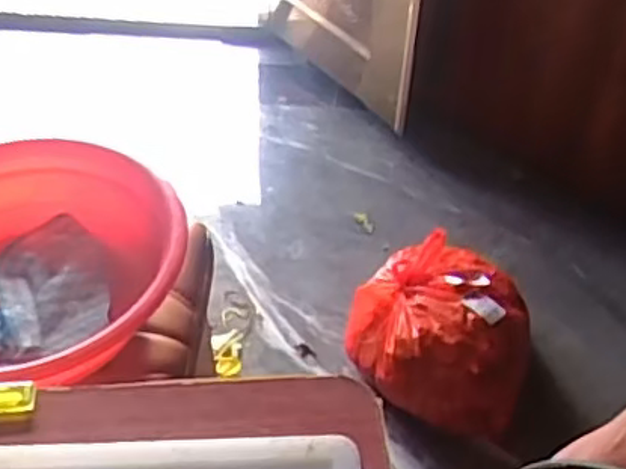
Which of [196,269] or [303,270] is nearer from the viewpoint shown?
[196,269]

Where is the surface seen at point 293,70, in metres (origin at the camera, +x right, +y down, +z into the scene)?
(-0.046, -0.384, 1.987)

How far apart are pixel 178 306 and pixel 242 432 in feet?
0.95

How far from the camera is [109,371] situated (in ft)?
2.56

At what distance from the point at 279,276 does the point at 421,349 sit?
0.39 meters

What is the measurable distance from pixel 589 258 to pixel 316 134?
0.64 metres

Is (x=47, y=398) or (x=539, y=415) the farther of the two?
(x=539, y=415)

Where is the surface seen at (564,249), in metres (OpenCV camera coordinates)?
(0.426, 0.026, 1.481)

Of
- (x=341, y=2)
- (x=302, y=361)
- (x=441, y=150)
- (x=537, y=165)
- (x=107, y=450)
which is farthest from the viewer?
(x=341, y=2)

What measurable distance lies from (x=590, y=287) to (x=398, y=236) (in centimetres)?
33.1

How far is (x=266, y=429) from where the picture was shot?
602mm

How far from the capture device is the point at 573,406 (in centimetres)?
137.4

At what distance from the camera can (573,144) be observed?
4.479 feet

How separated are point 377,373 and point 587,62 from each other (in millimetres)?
573

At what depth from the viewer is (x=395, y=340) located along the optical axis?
3.775 ft

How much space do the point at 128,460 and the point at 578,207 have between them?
1076 mm

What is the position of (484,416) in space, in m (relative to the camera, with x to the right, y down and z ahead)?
(0.231, 0.246, 1.170)

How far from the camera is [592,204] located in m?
1.44

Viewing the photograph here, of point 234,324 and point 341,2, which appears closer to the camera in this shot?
point 234,324

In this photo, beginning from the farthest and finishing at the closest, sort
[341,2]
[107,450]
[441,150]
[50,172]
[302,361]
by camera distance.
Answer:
[341,2] → [441,150] → [302,361] → [50,172] → [107,450]

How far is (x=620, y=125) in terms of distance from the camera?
1.32 meters

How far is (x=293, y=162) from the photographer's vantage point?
1.70m

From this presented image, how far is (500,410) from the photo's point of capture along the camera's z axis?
46.20 inches
